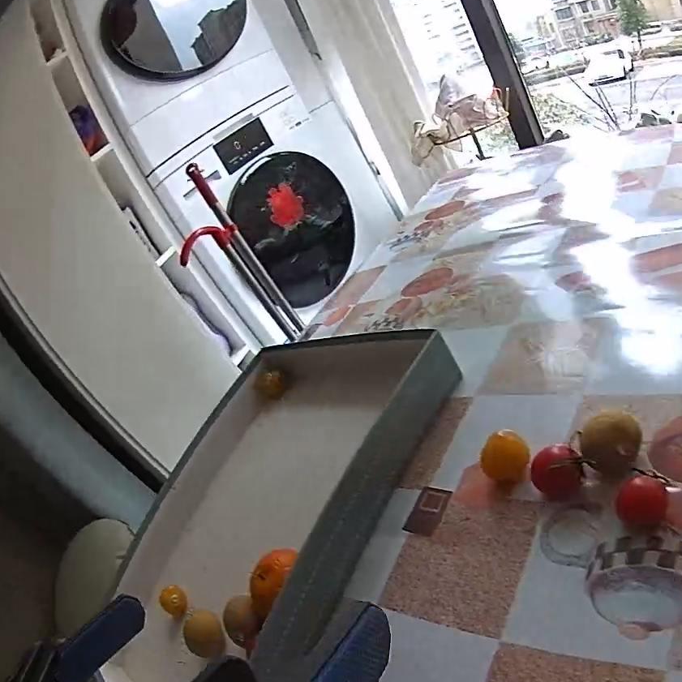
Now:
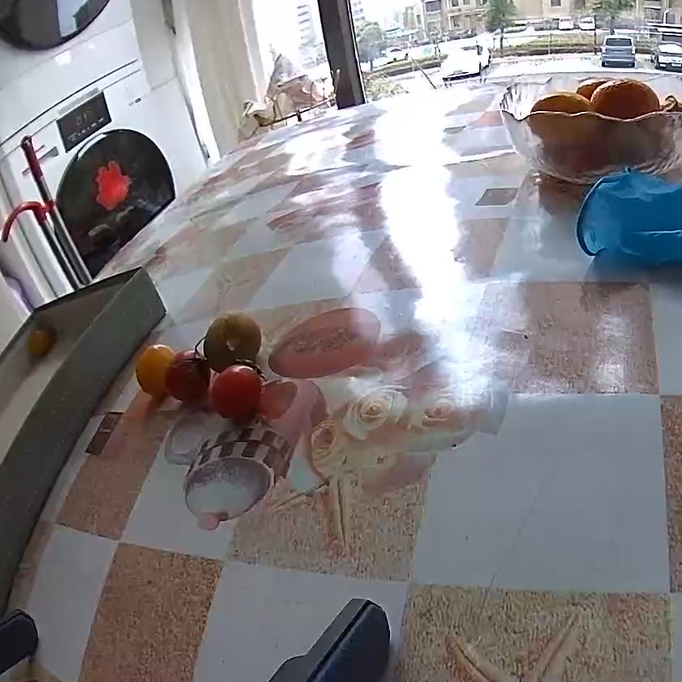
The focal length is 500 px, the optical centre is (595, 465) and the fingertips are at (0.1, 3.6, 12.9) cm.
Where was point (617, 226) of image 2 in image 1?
out of view
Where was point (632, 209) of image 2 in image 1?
out of view
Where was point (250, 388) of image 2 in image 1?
[658, 498]
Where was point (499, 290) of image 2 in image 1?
out of view
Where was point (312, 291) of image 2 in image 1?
[667, 381]
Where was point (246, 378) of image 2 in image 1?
[654, 488]
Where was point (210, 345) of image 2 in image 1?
[589, 444]
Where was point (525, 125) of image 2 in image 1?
out of view
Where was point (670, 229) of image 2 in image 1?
out of view
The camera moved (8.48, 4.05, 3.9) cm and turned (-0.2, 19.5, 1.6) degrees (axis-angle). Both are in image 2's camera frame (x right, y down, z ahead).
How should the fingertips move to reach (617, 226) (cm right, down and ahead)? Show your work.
Match in image 1: out of view, so can't triangulate
Estimated depth ≈ 18.8 cm
Right of the camera ≈ 0.9 cm
Down from the camera ≈ -9.8 cm
Offset = (right, down, depth) − fingertips = (0.9, -9.8, 18.8) − (0.1, 3.6, 12.9) = (0.8, -13.4, 5.9) cm
Between the fingers? no
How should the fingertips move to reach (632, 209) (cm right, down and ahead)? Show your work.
Match in image 1: out of view, so can't triangulate
Estimated depth ≈ 19.0 cm
Right of the camera ≈ 1.5 cm
Down from the camera ≈ -10.8 cm
Offset = (right, down, depth) − fingertips = (1.5, -10.8, 19.0) − (0.1, 3.6, 12.9) = (1.4, -14.4, 6.1) cm
Between the fingers? no
